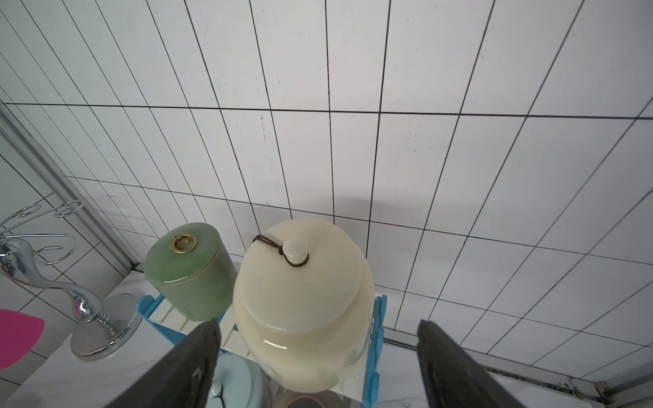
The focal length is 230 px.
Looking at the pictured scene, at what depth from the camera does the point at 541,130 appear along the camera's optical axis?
8.67 inches

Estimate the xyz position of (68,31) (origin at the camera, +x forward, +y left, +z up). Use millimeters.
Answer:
(309, 337, 219)

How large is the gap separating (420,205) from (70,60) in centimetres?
54.6

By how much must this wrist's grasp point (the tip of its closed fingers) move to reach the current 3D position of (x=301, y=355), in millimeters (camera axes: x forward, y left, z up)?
(67, 12, -50)

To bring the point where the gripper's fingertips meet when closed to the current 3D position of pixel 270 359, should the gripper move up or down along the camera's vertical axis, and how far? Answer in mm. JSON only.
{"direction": "down", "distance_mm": 58}

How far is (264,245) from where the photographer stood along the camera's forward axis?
19.7 centimetres

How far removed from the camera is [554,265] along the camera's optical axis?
1.001 ft

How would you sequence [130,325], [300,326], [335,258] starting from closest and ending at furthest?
[300,326], [335,258], [130,325]

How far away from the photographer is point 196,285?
23.7 centimetres

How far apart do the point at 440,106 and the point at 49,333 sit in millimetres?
969

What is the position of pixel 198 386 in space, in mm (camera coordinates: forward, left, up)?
(80, 42, -60)

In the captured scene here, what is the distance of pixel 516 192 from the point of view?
0.863 feet

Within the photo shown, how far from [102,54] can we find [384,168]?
1.359 feet

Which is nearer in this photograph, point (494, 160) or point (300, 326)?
point (300, 326)

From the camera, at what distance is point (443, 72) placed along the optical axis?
0.711 ft

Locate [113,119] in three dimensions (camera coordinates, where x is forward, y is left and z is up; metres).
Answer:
(0.385, 0.344, 0.134)

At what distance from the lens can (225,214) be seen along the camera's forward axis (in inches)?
17.97

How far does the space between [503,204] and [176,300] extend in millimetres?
390

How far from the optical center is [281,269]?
179 millimetres

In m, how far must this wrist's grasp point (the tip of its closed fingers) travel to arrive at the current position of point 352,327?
0.085

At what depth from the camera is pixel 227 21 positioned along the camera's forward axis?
9.63 inches

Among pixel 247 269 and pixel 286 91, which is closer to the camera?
pixel 247 269

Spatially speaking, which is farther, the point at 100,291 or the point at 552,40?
the point at 100,291

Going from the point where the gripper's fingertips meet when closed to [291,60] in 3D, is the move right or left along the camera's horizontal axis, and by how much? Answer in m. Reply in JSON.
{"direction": "left", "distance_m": 0.029}

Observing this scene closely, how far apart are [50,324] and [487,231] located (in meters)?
0.982

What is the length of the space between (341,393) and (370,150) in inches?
9.72

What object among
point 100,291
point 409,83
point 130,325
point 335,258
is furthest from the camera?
point 100,291
